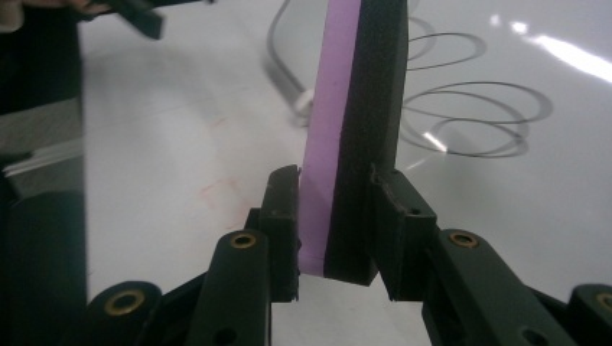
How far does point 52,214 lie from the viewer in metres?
0.234

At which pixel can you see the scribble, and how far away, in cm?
[468, 114], 18.2 cm

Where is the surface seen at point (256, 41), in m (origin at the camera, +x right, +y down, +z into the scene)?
(-0.062, -0.170, 0.400)

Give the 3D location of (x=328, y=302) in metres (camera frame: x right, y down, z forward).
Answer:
(0.014, 0.078, 0.191)

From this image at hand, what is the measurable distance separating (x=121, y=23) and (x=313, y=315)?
45.3cm

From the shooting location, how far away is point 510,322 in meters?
0.048

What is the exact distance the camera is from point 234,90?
33.3 cm

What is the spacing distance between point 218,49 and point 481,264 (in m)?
0.392

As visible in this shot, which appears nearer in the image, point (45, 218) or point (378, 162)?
point (378, 162)

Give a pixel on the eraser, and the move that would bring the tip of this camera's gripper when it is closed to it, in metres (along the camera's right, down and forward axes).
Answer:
(354, 130), offset (0.006, -0.022, -0.016)

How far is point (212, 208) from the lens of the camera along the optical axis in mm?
236

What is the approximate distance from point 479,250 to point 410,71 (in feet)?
0.567

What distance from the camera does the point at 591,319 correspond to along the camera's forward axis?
0.055m

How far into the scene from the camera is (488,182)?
171 millimetres

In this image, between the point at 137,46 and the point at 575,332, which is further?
the point at 137,46

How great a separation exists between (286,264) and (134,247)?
18.1 centimetres

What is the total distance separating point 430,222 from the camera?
0.237 feet

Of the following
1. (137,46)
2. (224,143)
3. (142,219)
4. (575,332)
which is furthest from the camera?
(137,46)

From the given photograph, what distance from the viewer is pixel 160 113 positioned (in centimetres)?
30.9
